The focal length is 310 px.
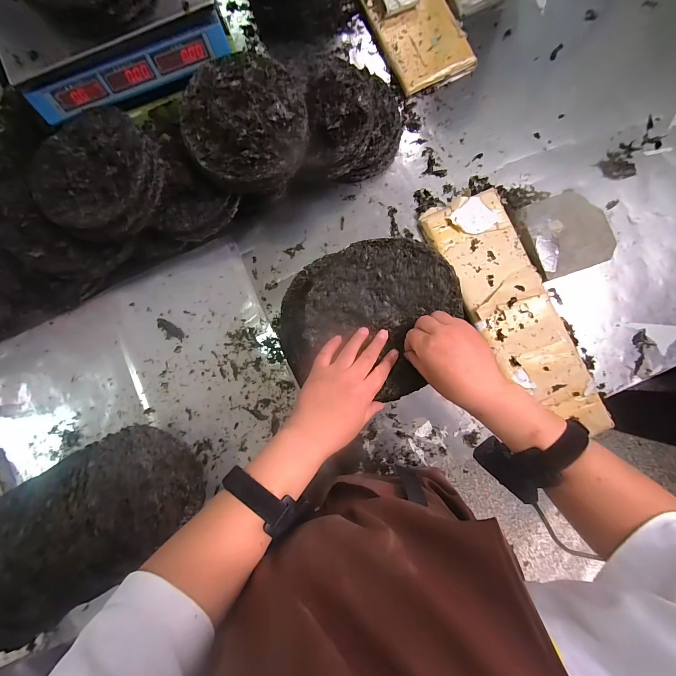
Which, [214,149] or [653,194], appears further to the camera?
[653,194]

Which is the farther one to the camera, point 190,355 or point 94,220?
point 190,355

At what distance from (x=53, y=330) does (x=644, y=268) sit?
116.4cm

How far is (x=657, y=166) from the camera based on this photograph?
589 mm

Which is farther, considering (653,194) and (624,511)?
(653,194)

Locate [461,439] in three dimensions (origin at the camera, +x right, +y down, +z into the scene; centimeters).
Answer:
(23.5, 19.2, 58.0)

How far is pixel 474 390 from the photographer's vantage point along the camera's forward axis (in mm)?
313

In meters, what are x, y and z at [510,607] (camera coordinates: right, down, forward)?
(0.103, 0.161, 0.182)

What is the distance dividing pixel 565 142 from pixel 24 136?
43.91 inches

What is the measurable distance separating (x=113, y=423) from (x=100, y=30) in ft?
2.08

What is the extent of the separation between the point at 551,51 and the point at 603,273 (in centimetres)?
47.1

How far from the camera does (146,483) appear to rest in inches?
18.06

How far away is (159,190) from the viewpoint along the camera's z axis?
1.634 feet

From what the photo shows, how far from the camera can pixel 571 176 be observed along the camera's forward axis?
24.00 inches

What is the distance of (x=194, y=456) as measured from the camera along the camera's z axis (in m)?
0.57

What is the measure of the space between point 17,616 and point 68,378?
362mm

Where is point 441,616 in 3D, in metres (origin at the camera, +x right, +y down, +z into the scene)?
(0.062, 0.166, 0.182)

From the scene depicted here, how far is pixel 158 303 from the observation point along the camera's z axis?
1.960ft

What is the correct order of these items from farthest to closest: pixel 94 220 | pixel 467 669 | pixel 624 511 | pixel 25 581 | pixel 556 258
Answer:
pixel 556 258
pixel 94 220
pixel 25 581
pixel 624 511
pixel 467 669

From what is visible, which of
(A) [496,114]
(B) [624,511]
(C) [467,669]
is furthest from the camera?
(A) [496,114]

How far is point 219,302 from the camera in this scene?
595 millimetres

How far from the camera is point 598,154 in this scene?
608 millimetres

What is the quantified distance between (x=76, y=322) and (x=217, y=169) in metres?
0.42
